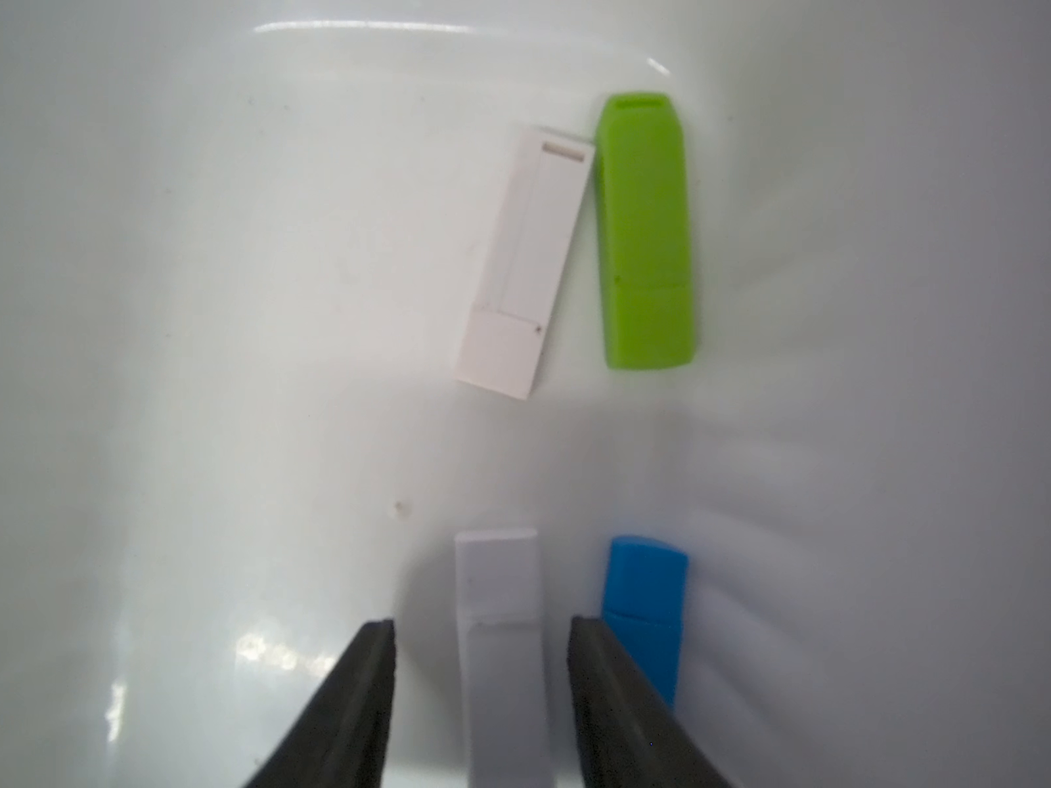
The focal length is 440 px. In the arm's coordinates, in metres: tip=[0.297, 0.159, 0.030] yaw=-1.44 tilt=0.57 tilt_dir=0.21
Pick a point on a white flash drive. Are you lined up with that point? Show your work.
White flash drive: pixel (496, 586)
Where the gripper would land: (469, 637)
Offset right in the image ≈ 0.006 m
Offset up in the image ≈ 0.010 m
Image right, in the arm's axes = (cos(yaw), sin(yaw)) = (cos(-1.44), sin(-1.44)) = (0.130, -0.991)
Image up, in the arm's axes = (-sin(yaw), cos(yaw)) = (0.991, 0.130)
Move = offset right × image right + offset up × image up = 0.006 × (0.130, -0.991) + 0.010 × (0.991, 0.130) = (0.011, -0.005) m
Goal = tip + move = (0.297, 0.159) + (0.011, -0.005) = (0.308, 0.154) m
Distance to move = √(0.011² + (-0.005)²) = 0.012 m
Lined up (within 0.02 m)? 0.012 < 0.02, so yes
